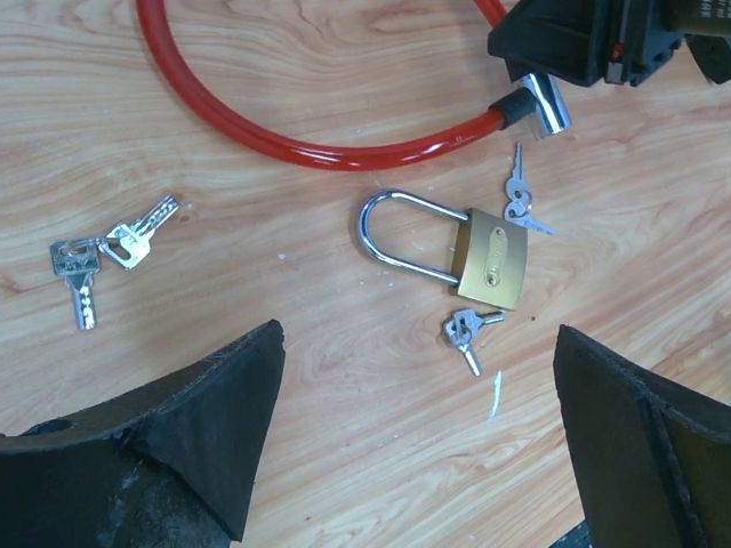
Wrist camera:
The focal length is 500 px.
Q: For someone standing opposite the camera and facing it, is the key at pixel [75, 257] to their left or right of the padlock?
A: right
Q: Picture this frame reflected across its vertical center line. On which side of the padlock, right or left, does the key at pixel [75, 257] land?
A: right
